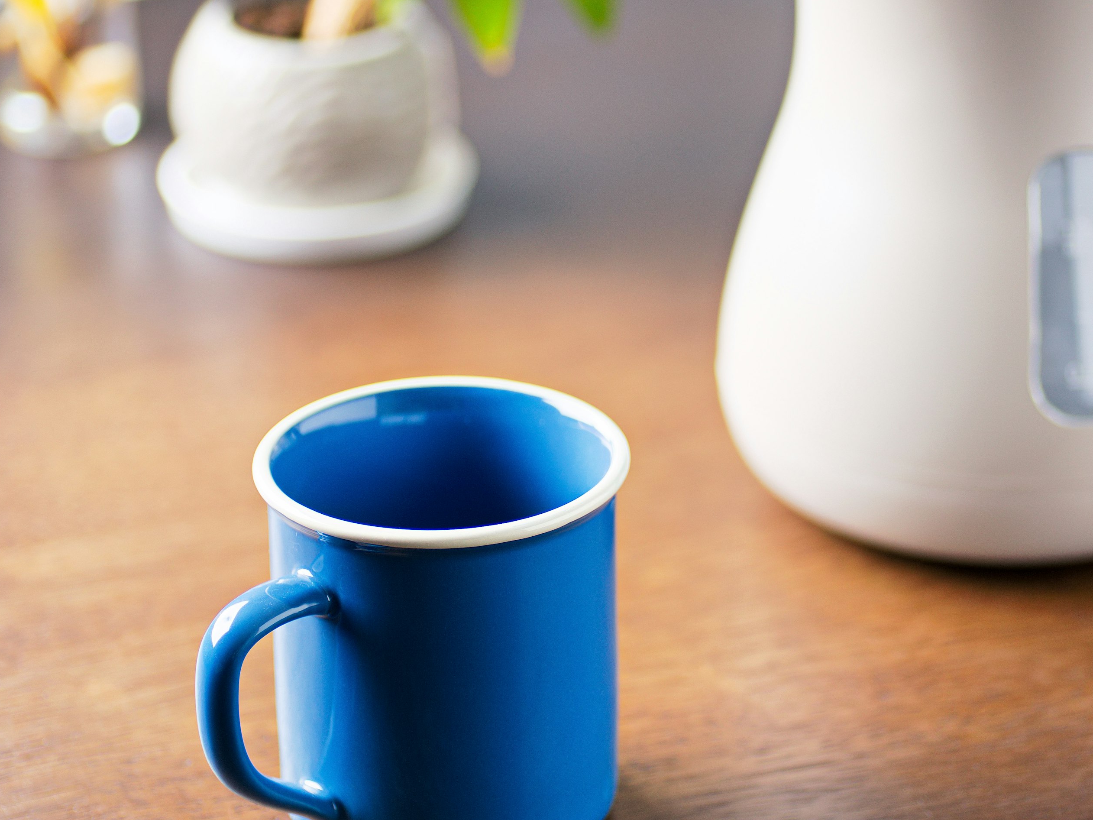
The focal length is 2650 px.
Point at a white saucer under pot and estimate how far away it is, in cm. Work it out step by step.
Position in the image: (320, 223)
Opposite edges: (173, 220), (466, 203)
Size in the image = sqrt((466 - 173)^2 + (220 - 203)^2) = 293 px
Physical size: about 10.8 cm
Distance = focal length * physical size / size in the image = 2650 * 10.8 / 293 = 97.7 cm
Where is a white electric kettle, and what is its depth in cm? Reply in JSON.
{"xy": [1050, 185], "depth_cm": 73.4}
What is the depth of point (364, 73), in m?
0.953
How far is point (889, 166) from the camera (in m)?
0.742
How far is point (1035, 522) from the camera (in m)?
0.744
